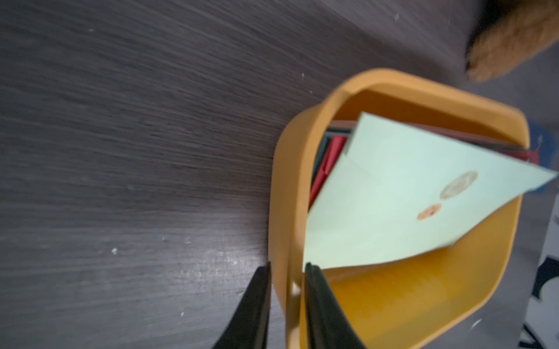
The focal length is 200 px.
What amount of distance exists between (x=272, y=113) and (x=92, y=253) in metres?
0.127

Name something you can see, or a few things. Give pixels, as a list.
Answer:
- storage box (423, 87)

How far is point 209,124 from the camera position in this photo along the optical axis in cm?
12.0

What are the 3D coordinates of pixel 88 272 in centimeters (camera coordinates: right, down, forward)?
(-10.5, 5.2, 10.5)

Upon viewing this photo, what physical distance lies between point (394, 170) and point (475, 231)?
0.571 feet

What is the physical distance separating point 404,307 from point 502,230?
0.400 feet

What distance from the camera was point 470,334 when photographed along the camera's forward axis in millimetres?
334

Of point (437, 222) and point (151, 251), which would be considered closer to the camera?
point (151, 251)

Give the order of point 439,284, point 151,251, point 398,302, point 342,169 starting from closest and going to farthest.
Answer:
1. point 342,169
2. point 151,251
3. point 398,302
4. point 439,284

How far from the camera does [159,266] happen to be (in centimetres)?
11.9

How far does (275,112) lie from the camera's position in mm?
137

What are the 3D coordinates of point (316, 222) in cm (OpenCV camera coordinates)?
(1.9, 2.8, 10.9)

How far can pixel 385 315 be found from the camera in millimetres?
149

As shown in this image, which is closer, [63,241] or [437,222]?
[63,241]

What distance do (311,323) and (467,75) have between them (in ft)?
1.006

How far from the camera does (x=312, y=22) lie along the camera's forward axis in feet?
0.458

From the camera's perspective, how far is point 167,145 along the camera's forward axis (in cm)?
11.2

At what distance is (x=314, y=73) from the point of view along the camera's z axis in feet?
0.478
